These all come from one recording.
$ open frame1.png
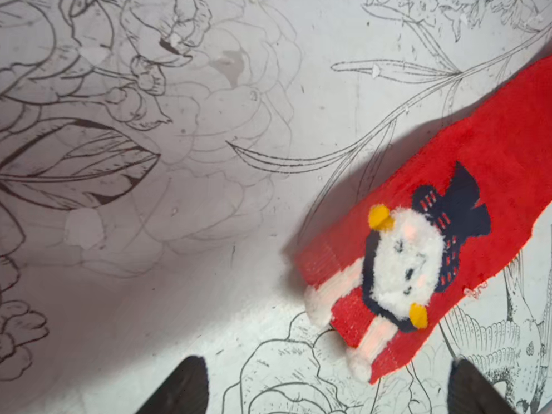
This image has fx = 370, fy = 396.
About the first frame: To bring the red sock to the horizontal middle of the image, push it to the left.
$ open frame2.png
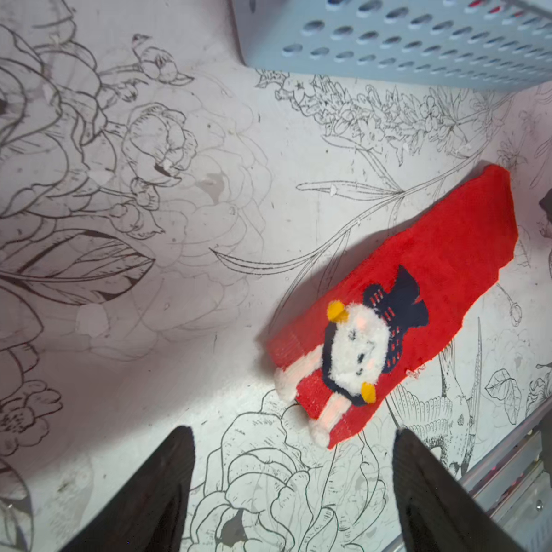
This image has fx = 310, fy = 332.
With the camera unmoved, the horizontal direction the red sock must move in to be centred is left.
